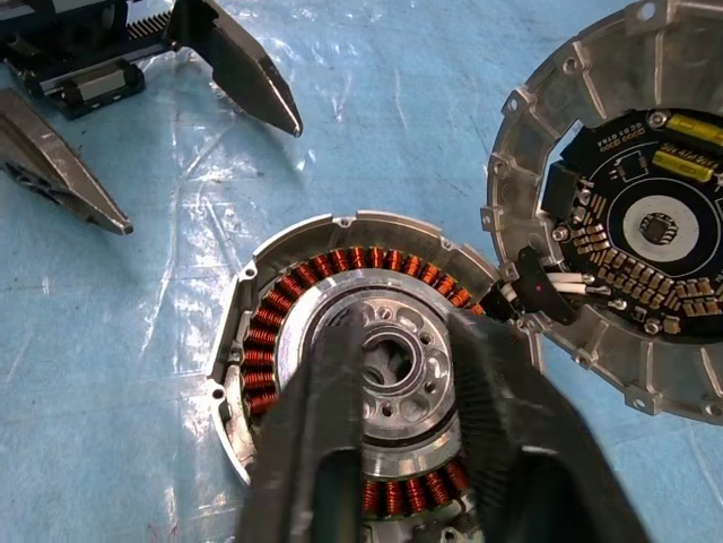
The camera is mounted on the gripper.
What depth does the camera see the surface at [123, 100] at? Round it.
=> ~19 cm
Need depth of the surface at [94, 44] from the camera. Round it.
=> ~17 cm
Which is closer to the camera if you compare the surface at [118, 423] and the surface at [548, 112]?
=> the surface at [548, 112]
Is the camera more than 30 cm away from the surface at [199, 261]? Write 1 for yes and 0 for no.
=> 0
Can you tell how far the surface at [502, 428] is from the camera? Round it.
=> ~6 cm
